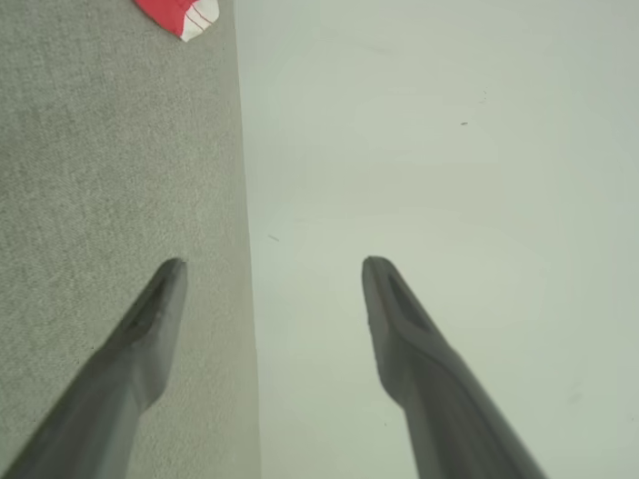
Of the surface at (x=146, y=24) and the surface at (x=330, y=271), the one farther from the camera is the surface at (x=330, y=271).
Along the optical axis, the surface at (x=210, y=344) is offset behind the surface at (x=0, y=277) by nineteen centimetres.
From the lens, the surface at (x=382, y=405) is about eighty-one centimetres away.
